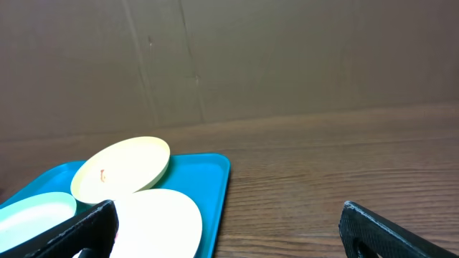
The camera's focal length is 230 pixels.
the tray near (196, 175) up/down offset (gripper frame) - 187 millimetres down.
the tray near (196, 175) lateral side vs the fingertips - Left.
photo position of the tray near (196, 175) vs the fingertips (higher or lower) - Higher.
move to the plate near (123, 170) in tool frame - 211 millimetres left, 201 millimetres down, 315 millimetres forward.
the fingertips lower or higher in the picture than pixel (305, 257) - Higher.
